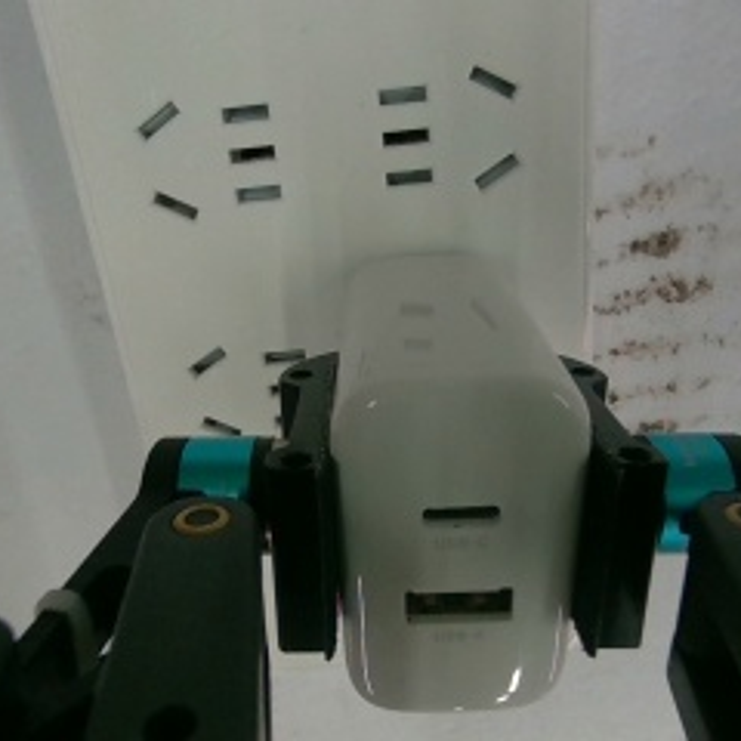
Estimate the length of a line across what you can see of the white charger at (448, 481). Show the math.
Physical size ~ 2.8 cm
Edges: (341, 481), (581, 481)
Apparent size = 581 - 341 = 240 px
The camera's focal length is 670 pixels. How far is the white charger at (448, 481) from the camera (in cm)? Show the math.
Depth = focal length * physical size / apparent size = 670 * 2.8 / 240 = 7.8 cm
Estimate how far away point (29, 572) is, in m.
0.18
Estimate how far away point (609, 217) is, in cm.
14.0
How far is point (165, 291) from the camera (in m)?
0.12
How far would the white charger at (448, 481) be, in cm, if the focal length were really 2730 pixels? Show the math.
Depth = focal length * physical size / apparent size = 2730 * 2.8 / 240 = 31.8 cm
